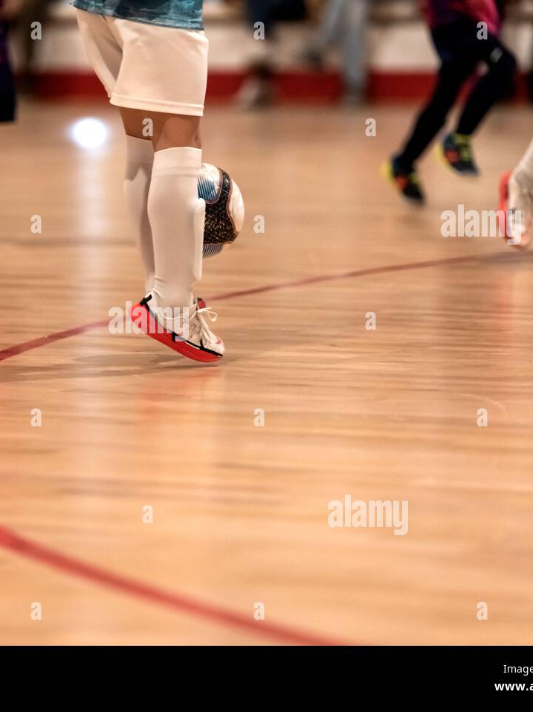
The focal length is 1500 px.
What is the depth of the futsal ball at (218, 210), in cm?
374.6
